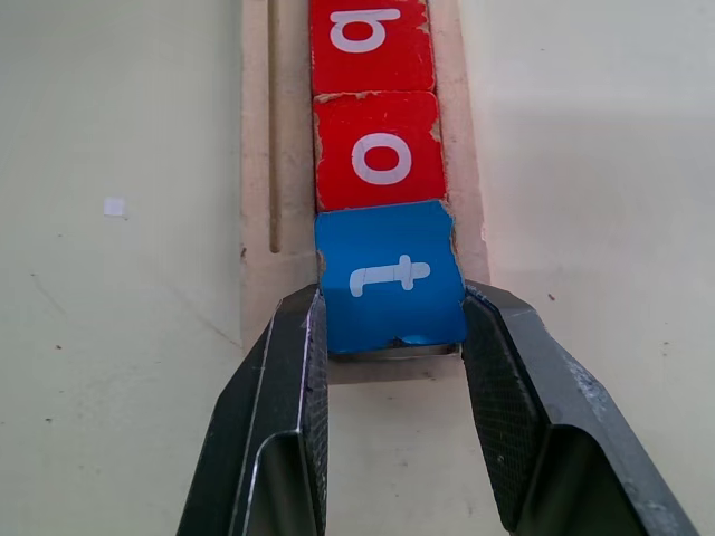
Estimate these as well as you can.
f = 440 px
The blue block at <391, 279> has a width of 2.9 cm.
